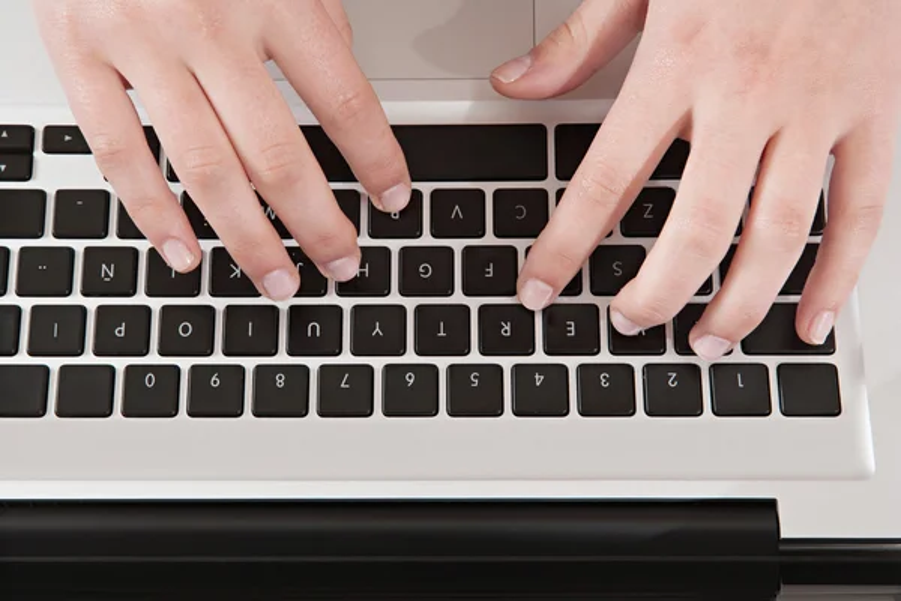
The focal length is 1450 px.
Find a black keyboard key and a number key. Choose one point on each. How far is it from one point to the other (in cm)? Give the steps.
Black keyboard key: at (454, 154), depth ≈ 43.3 cm
Number key: at (281, 391), depth ≈ 41.8 cm
Difference across the image ≈ 8.6 cm
Depth difference = 43.3 - 41.8 = 1.5 cm
Total distance = √(difference across the image² + depth difference²) = √(8.6² + 1.5²) = 8.7 cm
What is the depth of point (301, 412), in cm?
41.7
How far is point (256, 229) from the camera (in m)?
0.41
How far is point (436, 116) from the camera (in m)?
0.44
